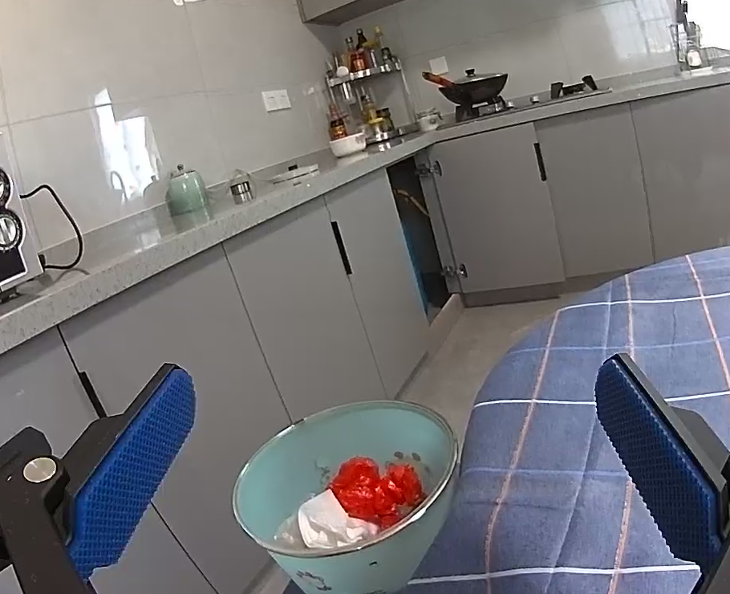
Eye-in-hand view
depth to the point at (215,159) - 1.69 meters
closest between the point at (448,125) and the point at (342,100) - the point at (448,125)
the point at (618,197) range from camera - 1.69 meters
straight-line distance the point at (96,495) to the point at (215,159) - 1.77 meters
sensor-to-point at (96,495) distance - 0.08 meters
nearer the camera, the point at (400,49) or the point at (80,455) - the point at (80,455)
Euclidean the point at (448,125)–the point at (400,49) - 0.70 meters
